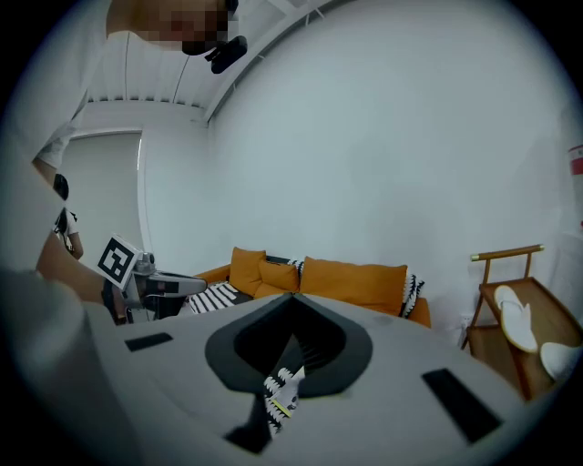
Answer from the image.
Input: Measure how far the bare white wall at (383, 136) and the surface at (237, 294) are from each other. [meters]
Output: 1.46 metres.
Input: For my depth test, please say which of the surface at (237, 199) and the bare white wall at (383, 136) is the farther object.
Output: The surface at (237, 199).
Input: Estimate the distance between the camera and the surface at (208, 241). [meters]
Output: 1.80 metres.
Input: How far off is the surface at (217, 274) from whoever took this picture? [meters]
Output: 1.30 metres.
Input: In terms of distance to the camera, which is greater: the surface at (212, 148) or the surface at (240, 277)?
Output: The surface at (212, 148).
Input: Is the surface at (227, 122) nearer to the camera than the surface at (237, 294), or the other way round?
Output: The surface at (237, 294).
